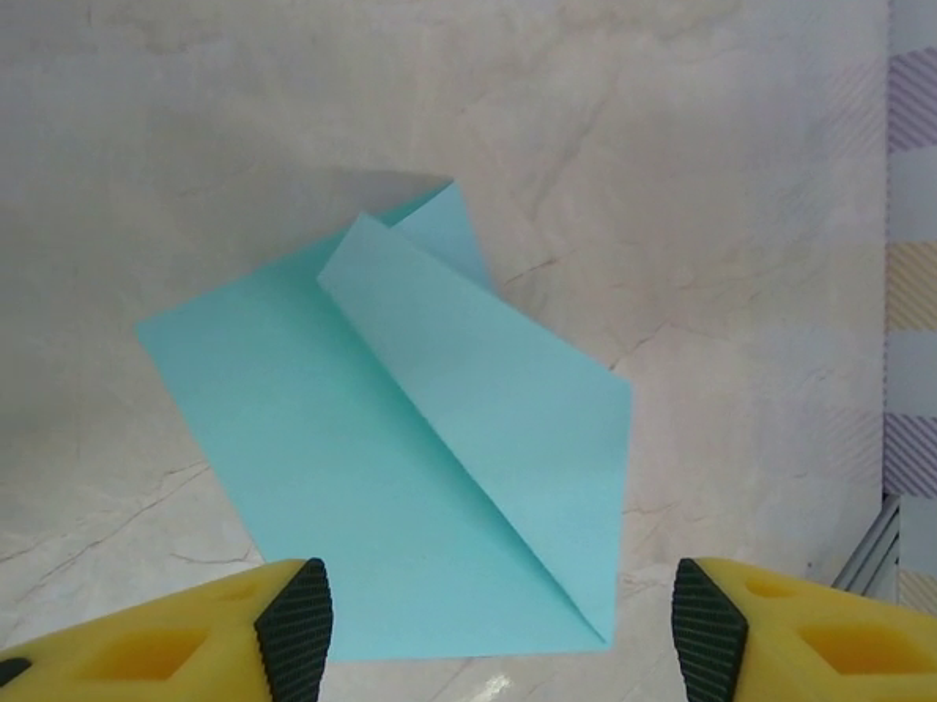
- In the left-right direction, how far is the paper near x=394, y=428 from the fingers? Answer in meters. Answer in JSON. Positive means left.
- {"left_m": 0.027}
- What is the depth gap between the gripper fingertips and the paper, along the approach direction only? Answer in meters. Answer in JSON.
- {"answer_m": 0.073}
